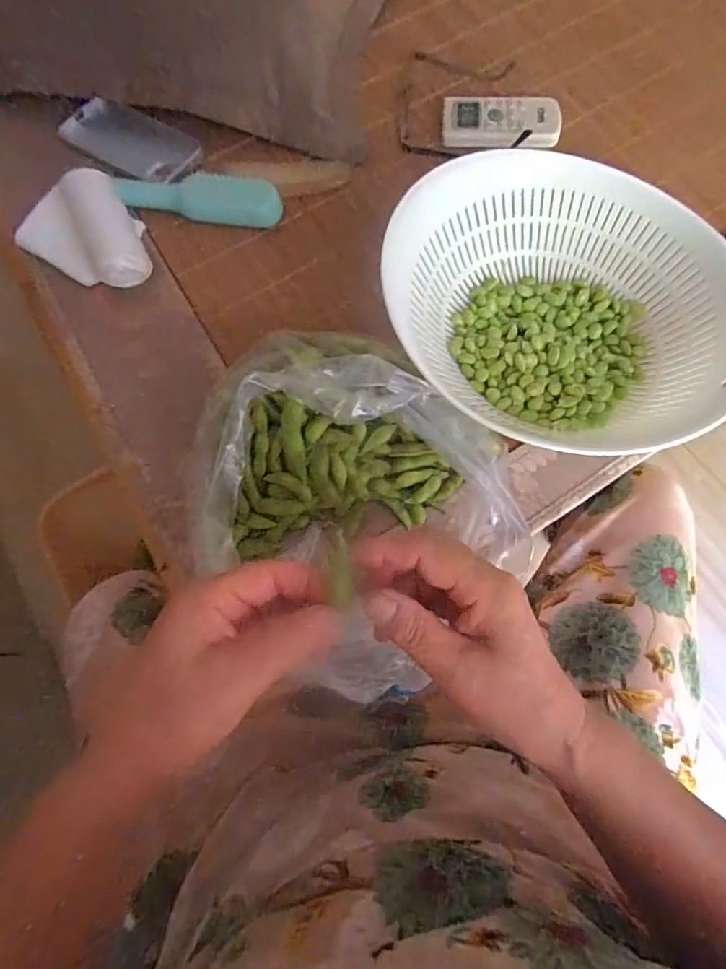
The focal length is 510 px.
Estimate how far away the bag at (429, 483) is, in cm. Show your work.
Opposite edges: (269, 337), (530, 579)
Physical size ≈ 26.6 cm
Size in pixels = √((530 − 269)² + (579 − 337)²) = 356 px
Distance = focal length × physical size ÷ size in pixels = 510 × 26.6 ÷ 356 = 38.1 cm
